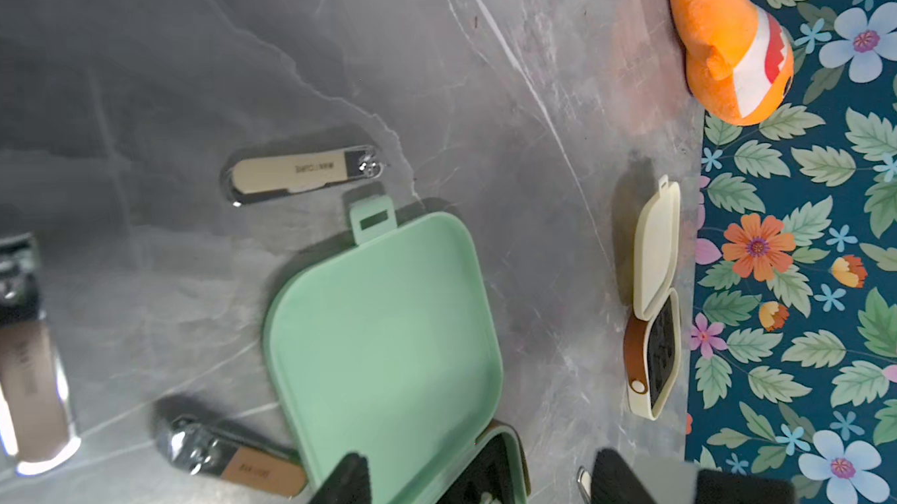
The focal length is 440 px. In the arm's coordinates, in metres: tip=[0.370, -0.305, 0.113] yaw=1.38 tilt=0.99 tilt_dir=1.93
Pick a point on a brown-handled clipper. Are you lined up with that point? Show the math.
Brown-handled clipper: pixel (261, 179)
Going straight down, the gripper lands at: (269, 375)
Gap right in the image ≈ -0.004 m
Gap up in the image ≈ 0.063 m
Image right, in the arm's axes = (cos(yaw), sin(yaw)) = (cos(1.38), sin(1.38)) = (0.190, 0.982)
Image up, in the arm's axes = (-sin(yaw), cos(yaw)) = (-0.982, 0.190)
Move = gap right × image right + gap up × image up = -0.004 × (0.190, 0.982) + 0.063 × (-0.982, 0.190) = (-0.063, 0.008) m
New position = tip + move = (0.370, -0.305) + (-0.063, 0.008) = (0.307, -0.297) m
Length of the move = √((-0.063)² + 0.008²) = 0.064 m
Lined up (within 0.02 m)? 0.064 ≥ 0.02, so no
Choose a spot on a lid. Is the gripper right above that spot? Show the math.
Lid: pixel (380, 336)
Going straight down, the gripper lands at: (269, 375)
Gap right in the image ≈ 0.048 m
Gap up in the image ≈ 0.003 m
Image right, in the arm's axes = (cos(yaw), sin(yaw)) = (cos(1.38), sin(1.38)) = (0.190, 0.982)
Image up, in the arm's axes = (-sin(yaw), cos(yaw)) = (-0.982, 0.190)
Move = gap right × image right + gap up × image up = 0.048 × (0.190, 0.982) + 0.003 × (-0.982, 0.190) = (0.006, 0.048) m
New position = tip + move = (0.370, -0.305) + (0.006, 0.048) = (0.376, -0.257) m
Length of the move = √(0.006² + 0.048²) = 0.048 m
Lined up (within 0.02 m)? 0.048 ≥ 0.02, so no
